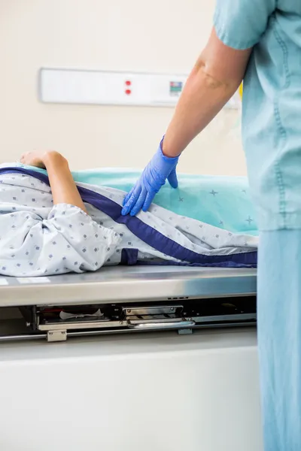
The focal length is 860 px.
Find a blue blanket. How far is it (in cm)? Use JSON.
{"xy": [187, 197], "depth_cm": 283.8}
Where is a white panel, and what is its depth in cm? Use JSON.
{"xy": [113, 88], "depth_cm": 419.2}
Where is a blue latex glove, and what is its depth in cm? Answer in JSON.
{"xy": [150, 183], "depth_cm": 264.9}
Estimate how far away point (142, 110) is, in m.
4.256
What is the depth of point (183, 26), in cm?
427.1
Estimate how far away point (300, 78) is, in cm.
201.0
